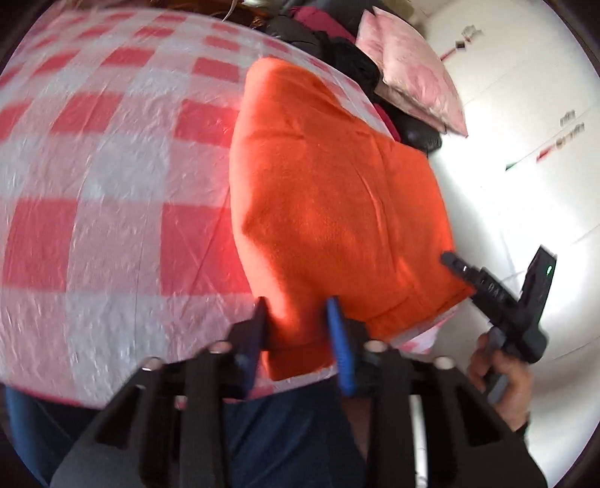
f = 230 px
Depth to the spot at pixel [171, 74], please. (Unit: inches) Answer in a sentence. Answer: The spot at pixel [171, 74] is at a depth of 6.0 inches.
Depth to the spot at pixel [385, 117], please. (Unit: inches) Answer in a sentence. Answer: The spot at pixel [385, 117] is at a depth of 25.1 inches.
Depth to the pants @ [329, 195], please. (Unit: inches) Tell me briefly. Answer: The pants @ [329, 195] are at a depth of 6.0 inches.
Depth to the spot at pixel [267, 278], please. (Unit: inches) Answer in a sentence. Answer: The spot at pixel [267, 278] is at a depth of 4.3 inches.
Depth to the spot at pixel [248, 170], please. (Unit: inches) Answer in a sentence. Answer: The spot at pixel [248, 170] is at a depth of 5.1 inches.
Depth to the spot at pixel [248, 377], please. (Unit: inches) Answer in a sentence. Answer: The spot at pixel [248, 377] is at a depth of 2.7 inches.
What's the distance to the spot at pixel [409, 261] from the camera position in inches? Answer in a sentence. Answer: The camera sees the spot at pixel [409, 261] at a depth of 7.5 inches.
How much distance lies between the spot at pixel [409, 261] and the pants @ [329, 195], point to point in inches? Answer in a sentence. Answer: A straight line from the spot at pixel [409, 261] to the pants @ [329, 195] would be 3.9 inches long.
